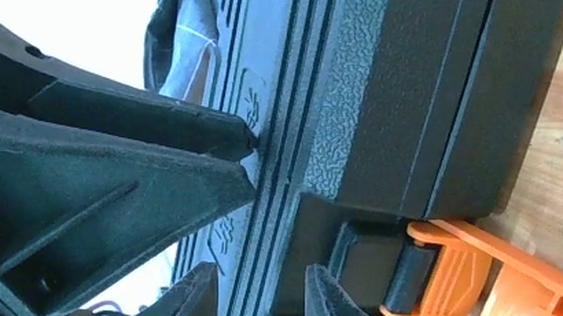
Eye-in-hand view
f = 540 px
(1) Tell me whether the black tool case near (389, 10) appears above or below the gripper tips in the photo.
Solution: The black tool case near (389, 10) appears above the gripper tips in the photo.
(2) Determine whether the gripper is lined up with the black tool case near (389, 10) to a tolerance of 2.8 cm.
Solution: No.
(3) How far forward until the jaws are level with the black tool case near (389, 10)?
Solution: That'd be 1.5 in.
